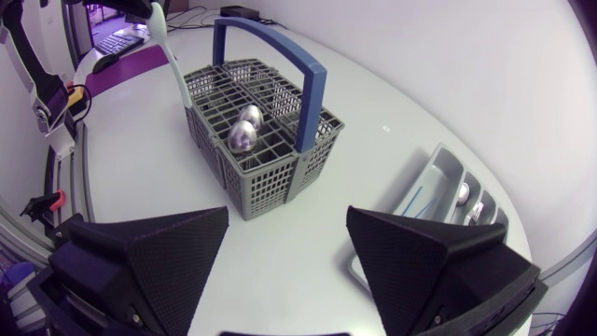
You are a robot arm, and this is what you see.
Q: Is the spot at pixel column 444, row 81 nearer to the point the photo was taken from than the basket at column 266, row 182? (yes/no)
A: No.
Q: Is the pale green utensil at column 159, row 27 nearer to the point the photo was taken from than the drawer organizer at column 438, row 182? (yes/no)
A: Yes.
Q: Is the spot at pixel column 172, row 189 nearer to the point the photo was taken from than the spot at pixel column 230, row 57? (yes/no)
A: Yes.
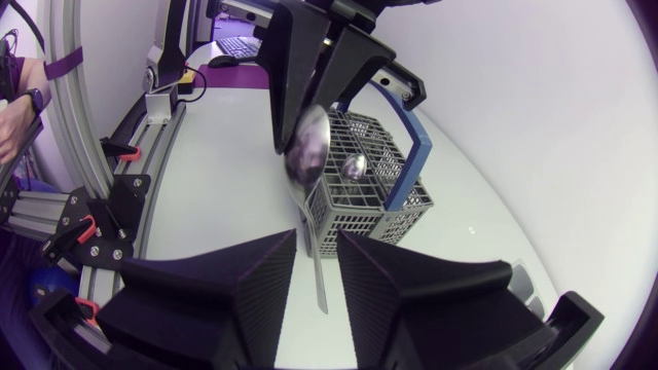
Q: Is the shiny metal spoon at column 307, row 149 nearer to the point the photo was taken from than the spot at pixel column 484, row 227? (yes/no)
A: Yes.
Q: Is the spot at pixel column 342, row 364 nearer to the point the photo was taken from than the spot at pixel column 370, row 281? (yes/no)
A: No.
Q: Is the spot at pixel column 227, row 44 nearer to the point the photo was taken from than the spot at pixel column 285, row 109? (yes/no)
A: No.
